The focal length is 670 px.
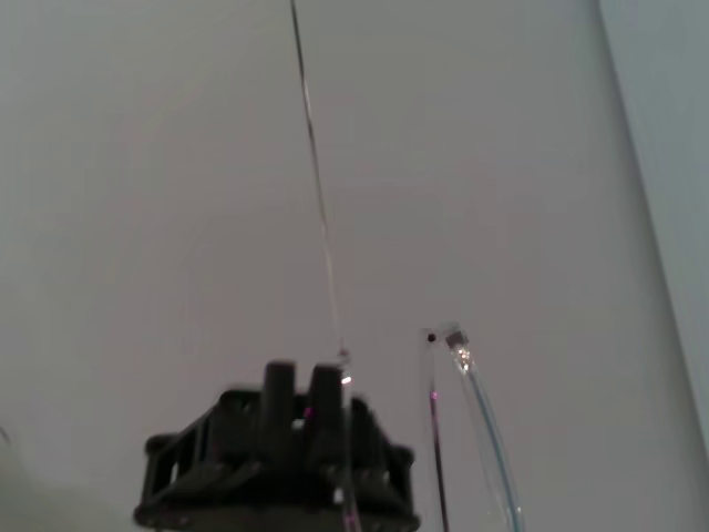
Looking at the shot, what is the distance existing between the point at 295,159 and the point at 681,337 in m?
0.46

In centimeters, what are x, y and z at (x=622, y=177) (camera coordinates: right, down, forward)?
(28.9, -10.0, 75.2)

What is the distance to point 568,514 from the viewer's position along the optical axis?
0.71 m

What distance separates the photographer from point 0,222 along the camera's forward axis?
668 millimetres

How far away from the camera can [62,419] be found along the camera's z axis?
656mm

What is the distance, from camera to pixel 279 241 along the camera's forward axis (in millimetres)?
698

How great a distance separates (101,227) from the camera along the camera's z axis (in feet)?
2.23

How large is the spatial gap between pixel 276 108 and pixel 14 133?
26.0 cm

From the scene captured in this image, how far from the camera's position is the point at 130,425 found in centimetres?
66.3

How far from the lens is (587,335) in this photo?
0.73 meters

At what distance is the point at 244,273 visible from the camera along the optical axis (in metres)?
0.69

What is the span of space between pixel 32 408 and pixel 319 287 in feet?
0.98

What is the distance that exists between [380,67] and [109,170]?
11.92 inches

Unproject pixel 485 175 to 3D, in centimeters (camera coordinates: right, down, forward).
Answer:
(13.5, -10.0, 73.2)

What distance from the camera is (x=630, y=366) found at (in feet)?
2.41

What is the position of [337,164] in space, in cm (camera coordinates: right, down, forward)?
(-2.6, -10.9, 71.2)

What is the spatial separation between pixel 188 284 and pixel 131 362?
3.74 inches

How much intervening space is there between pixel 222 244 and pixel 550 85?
40.0cm
